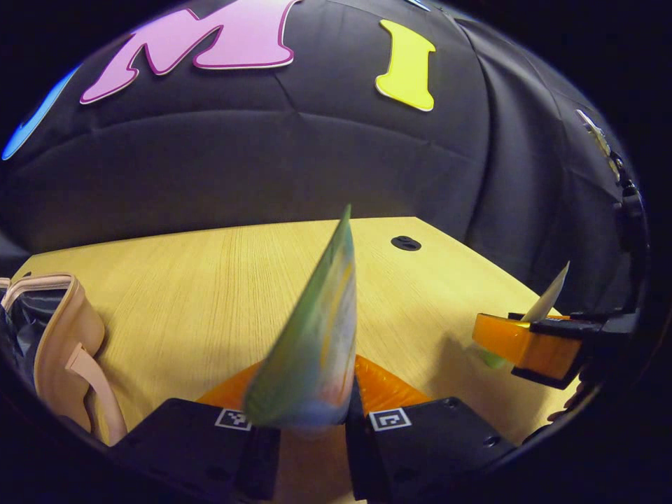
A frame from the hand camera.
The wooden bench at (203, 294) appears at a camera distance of 22.2 cm.
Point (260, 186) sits 33.8 cm from the camera.
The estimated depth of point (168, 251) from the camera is 28.2 cm.
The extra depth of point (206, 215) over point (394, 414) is 26.8 cm.
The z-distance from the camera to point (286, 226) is 39.6 cm.
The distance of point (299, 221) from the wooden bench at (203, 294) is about 24.0 cm.
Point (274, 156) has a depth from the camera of 31.1 cm.
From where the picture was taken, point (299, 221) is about 41.1 cm away.
